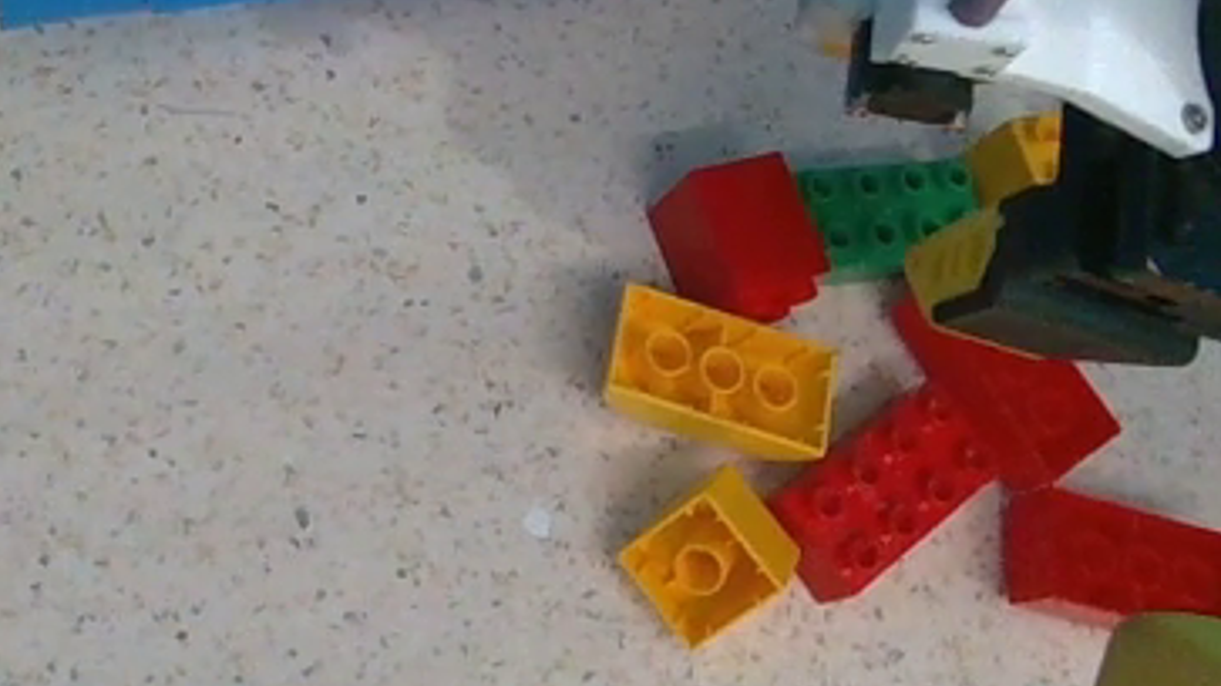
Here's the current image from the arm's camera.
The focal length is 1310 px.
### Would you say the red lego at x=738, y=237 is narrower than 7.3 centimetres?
Yep.

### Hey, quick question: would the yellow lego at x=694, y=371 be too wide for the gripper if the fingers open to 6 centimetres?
Nope.

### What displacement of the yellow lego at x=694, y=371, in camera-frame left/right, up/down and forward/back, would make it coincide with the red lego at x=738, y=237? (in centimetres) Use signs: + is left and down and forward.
-1.3, -3.7, +0.5

